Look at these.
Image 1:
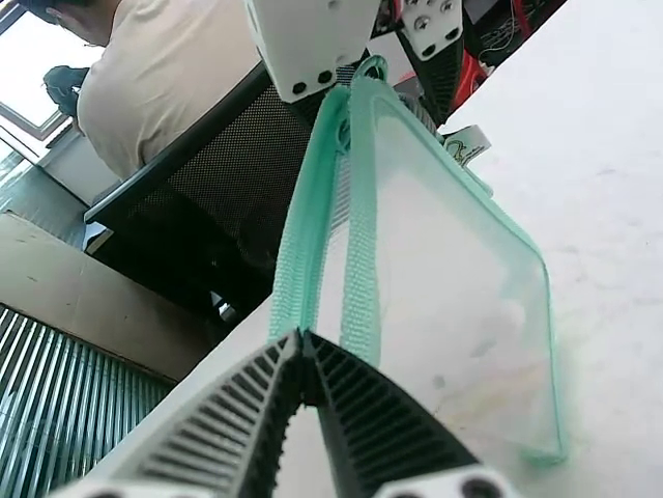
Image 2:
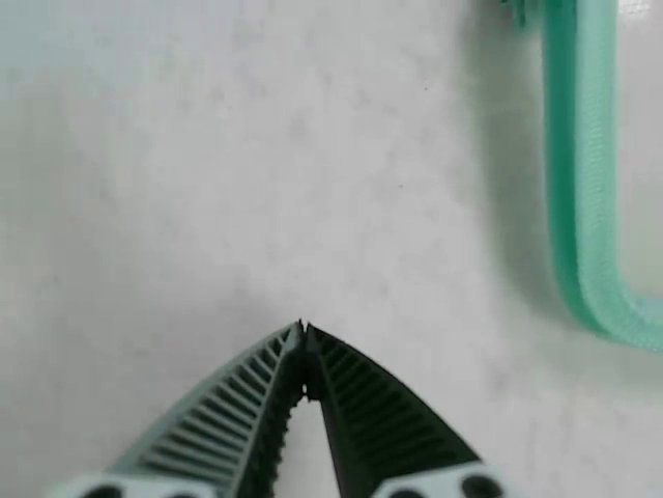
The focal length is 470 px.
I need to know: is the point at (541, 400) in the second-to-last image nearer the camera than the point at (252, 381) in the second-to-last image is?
No.

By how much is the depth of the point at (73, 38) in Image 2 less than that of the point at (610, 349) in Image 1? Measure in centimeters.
6.9

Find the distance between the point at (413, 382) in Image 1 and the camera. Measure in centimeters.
28.2

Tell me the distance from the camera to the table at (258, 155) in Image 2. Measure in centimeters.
15.9

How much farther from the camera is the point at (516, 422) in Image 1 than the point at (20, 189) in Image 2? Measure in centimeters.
8.9

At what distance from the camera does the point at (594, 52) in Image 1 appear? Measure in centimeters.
34.2

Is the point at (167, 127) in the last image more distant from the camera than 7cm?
Yes.

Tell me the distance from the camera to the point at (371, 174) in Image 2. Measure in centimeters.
15.4

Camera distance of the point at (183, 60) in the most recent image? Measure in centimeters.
16.5

